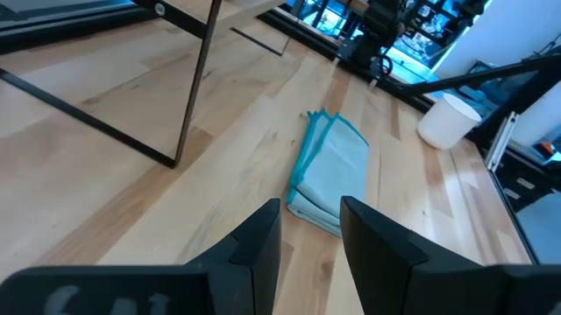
Please find the distance between the cloth at 328,178 and the gripper's fingertips. Measure in cm. No need to be exact. Return JSON. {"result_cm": 24}
